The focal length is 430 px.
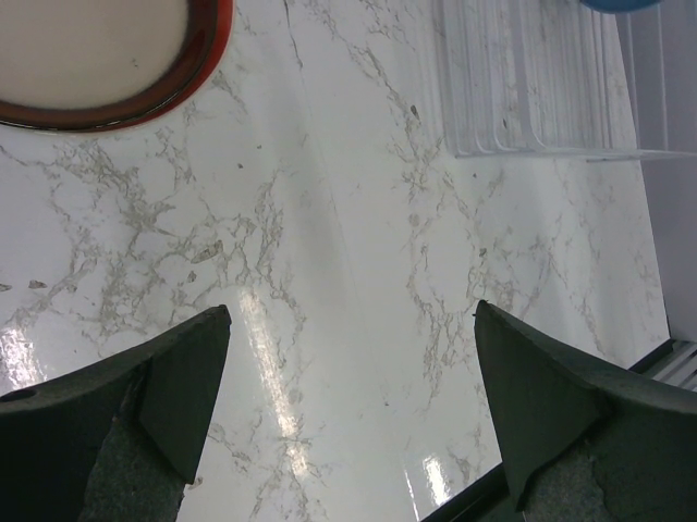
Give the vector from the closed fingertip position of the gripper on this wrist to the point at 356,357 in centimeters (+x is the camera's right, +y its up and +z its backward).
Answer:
(0.3, -6.5, -22.7)

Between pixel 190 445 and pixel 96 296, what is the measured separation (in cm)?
21.0

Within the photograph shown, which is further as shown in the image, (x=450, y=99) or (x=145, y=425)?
(x=450, y=99)

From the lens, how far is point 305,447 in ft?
1.149

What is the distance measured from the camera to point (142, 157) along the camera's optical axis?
29.6cm

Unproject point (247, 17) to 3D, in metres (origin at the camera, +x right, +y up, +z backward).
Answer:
(-0.085, 0.194, -0.336)

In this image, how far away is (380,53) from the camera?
39.8 cm

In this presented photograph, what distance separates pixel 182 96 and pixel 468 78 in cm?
30.7

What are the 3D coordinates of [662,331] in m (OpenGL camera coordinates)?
(0.470, -0.105, -0.644)

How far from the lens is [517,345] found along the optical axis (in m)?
0.109

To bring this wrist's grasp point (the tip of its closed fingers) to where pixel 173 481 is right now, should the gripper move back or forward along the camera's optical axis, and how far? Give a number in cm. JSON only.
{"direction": "back", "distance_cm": 4.4}

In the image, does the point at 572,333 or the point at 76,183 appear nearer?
the point at 76,183

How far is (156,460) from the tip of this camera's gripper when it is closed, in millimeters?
74

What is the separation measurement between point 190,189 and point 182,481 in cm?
24.2

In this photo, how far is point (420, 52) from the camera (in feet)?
1.384

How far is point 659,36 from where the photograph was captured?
624mm

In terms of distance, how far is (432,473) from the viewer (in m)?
0.416

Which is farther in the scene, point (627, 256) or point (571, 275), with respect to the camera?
point (627, 256)

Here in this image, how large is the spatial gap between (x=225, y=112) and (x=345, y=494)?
1.088 ft

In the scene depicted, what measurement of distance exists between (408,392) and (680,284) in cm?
56.0

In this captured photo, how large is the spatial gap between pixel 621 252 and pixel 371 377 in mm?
430

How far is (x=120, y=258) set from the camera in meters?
0.287

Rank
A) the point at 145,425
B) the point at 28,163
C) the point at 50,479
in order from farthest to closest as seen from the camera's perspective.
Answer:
the point at 28,163, the point at 145,425, the point at 50,479

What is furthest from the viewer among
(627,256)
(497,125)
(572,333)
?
(627,256)

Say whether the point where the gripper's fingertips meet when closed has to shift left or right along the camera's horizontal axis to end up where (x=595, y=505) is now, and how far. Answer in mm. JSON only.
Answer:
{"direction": "right", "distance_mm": 45}

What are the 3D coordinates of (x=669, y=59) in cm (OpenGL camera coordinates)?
(46.3, 29.9, -62.2)

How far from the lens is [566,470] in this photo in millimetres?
85
